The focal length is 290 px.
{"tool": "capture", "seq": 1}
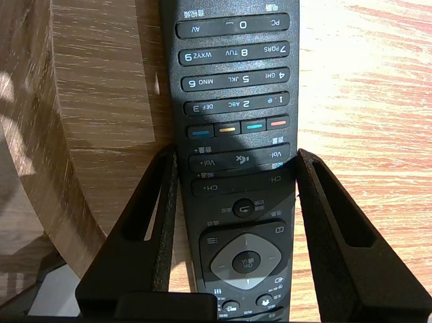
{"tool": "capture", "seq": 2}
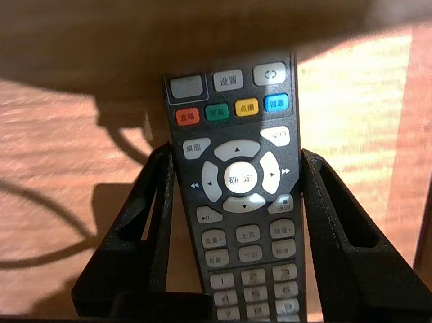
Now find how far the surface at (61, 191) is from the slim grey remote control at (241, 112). about 3.8in
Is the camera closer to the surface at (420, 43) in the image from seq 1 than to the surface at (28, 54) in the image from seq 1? no
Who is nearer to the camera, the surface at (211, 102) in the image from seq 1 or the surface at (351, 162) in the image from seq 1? the surface at (211, 102) in the image from seq 1
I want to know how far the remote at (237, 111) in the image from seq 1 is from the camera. about 3.8in
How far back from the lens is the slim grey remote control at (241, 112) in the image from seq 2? about 4.6in
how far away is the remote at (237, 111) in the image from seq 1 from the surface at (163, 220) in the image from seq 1 about 1.7in
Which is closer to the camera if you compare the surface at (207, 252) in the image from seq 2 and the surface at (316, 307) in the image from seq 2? the surface at (207, 252) in the image from seq 2
